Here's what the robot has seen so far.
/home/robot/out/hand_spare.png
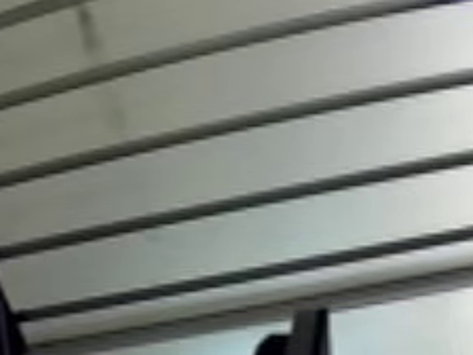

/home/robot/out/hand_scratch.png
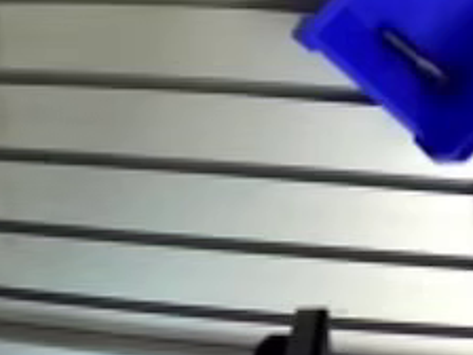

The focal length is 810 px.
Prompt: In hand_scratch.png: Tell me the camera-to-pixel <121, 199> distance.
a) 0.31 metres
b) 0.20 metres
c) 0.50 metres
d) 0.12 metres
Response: c) 0.50 metres

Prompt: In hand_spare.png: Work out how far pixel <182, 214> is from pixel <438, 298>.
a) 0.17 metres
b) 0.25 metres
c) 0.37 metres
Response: a) 0.17 metres

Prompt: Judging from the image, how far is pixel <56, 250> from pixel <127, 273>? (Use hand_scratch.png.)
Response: 0.05 metres

